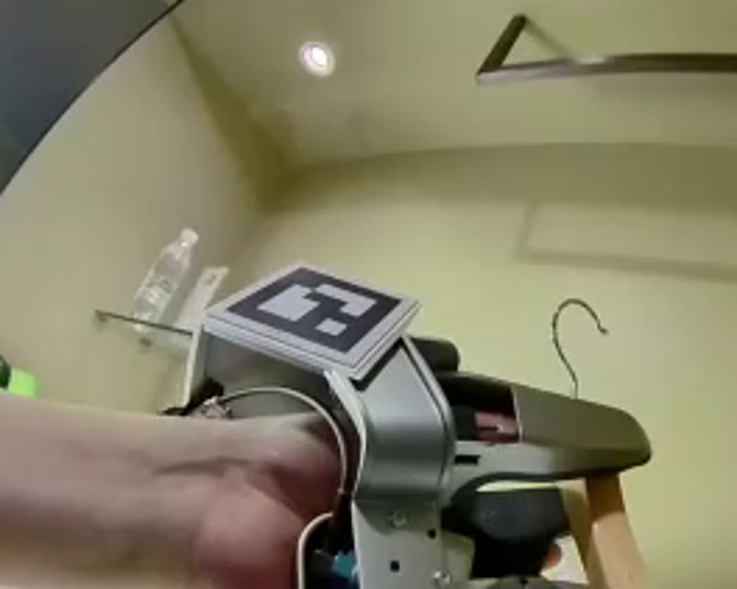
How far into the scene is point [355, 166], counting from the camera in centimetres? Roughly is fine. Return JSON. -> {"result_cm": 118}
How far away does point [484, 330] sit from the point where this was shot in centimetres? Roughly is fine. Return JSON. -> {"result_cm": 67}
is point [255, 378] more distant from the lens than point [386, 182]
Return JSON. -> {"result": false}
How far is point [598, 442] from where the picture was taken in centimetres? Roughly is fine. Return JSON. -> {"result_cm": 13}
distance camera point [582, 372]
(Unit: centimetres) Roughly is fine. Return JSON. -> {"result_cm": 54}
How far from the camera would you say point [632, 60] is in centimetres? Roughly is fine. Return JSON. -> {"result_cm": 45}
Calculate the distance from point [355, 166] to point [255, 378]. (Unit: centimetres) Roughly is fine. Return JSON. -> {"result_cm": 109}
